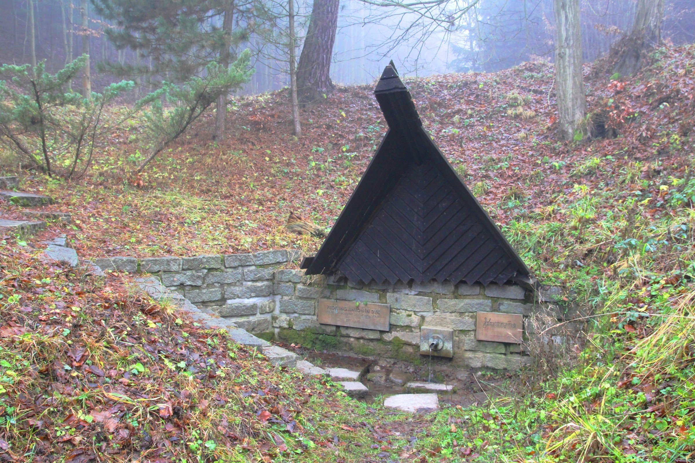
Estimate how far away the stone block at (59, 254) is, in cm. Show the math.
Edge pixels: (44, 250), (78, 262)
True span ~ 33.8 cm
Span in the image = sqrt((78 - 44)**2 + (262 - 250)**2) = 36 px
Focal length ~ 450 px
Distance from the camera = focal length * true span / span in the image = 450 * 33.8 / 36 = 422.5 cm
